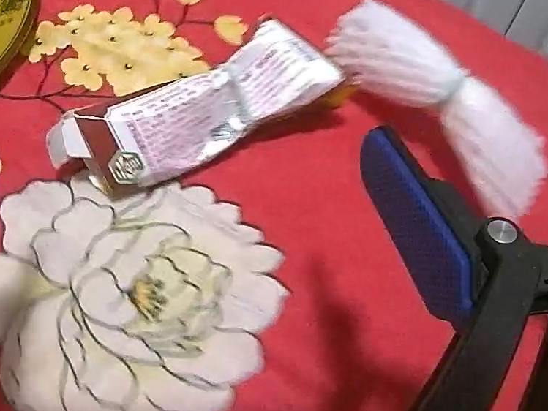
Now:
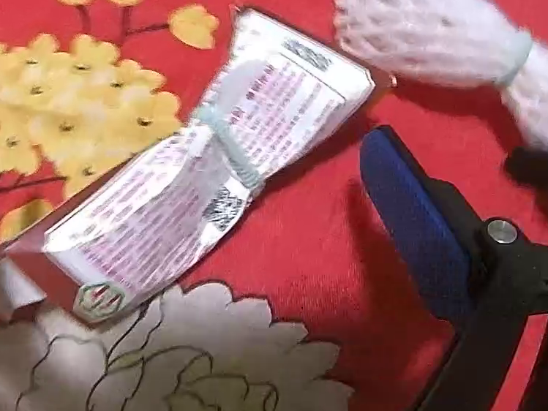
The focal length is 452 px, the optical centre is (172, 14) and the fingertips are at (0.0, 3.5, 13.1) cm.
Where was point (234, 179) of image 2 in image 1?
[236, 117]
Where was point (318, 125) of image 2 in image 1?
[298, 93]
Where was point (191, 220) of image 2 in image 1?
[201, 131]
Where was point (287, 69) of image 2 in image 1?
[286, 54]
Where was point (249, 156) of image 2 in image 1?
[250, 104]
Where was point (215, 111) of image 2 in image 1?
[234, 67]
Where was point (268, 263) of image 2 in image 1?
[245, 183]
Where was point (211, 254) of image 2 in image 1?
[207, 166]
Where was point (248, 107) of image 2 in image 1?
[255, 72]
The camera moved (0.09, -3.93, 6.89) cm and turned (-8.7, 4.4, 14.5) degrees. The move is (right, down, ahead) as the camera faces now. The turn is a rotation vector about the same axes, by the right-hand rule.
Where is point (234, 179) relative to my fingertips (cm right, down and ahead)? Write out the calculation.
Same point in image 1: (236, 117)
Lens distortion: small
With the camera's turn undone = (236, 117) rotated by (8.7, -4.4, -14.5) degrees = (215, 32)
Shift in y = 32 − 179 = -147 px
Pixels from centre = 32 − 14 = 18 px
Depth = (focal length × move down − pixels from centre × move ahead) / shift = (452 × (-3.93) − 18 × 6.89) / (-147) = (-1776.36 − 124.02) / (-147) = -1900.38 / (-147) = 12.9 cm
Right of the camera ≈ 1.9 cm
Down from the camera ≈ 5.0 cm
From the fingertips = (right, down, depth) − fingertips = (1.9, 5.0, 12.9) − (0.0, 3.5, 13.1) = (1.9, 1.5, -0.2) cm
Between the fingers? maybe
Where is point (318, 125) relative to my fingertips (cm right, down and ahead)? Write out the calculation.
Same point in image 1: (298, 93)
Lens distortion: small
With the camera's turn undone = (298, 93) rotated by (8.7, -4.4, -14.5) degrees = (267, -5)
Shift in y = -5 − 125 = -130 px
Pixels from centre = -5 − 14 = -19 px
Depth = (focal length × move down − pixels from centre × move ahead) / shift = (452 × (-3.93) − (-19) × 6.89) / (-130) = (-1776.36 − (-130.91)) / (-130) = -1645.45 / (-130) = 12.7 cm
Right of the camera ≈ 4.4 cm
Down from the camera ≈ 3.3 cm
From the fingertips = (right, down, depth) − fingertips = (4.4, 3.3, 12.7) − (0.0, 3.5, 13.1) = (4.4, -0.2, -0.4) cm
Between the fingers? maybe
